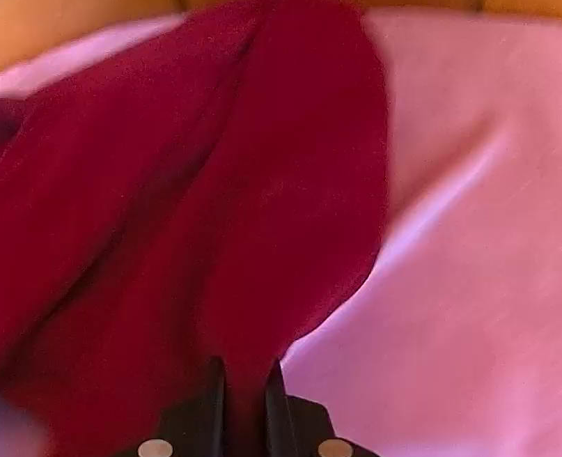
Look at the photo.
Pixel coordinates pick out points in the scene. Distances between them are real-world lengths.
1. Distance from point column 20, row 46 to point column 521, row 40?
62.0 centimeters
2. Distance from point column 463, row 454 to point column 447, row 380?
3.5 centimeters
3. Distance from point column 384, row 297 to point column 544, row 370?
9.0 centimeters
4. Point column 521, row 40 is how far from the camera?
34.6 centimeters
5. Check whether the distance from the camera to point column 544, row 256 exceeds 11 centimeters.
yes
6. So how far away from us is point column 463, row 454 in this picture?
15.1 centimeters
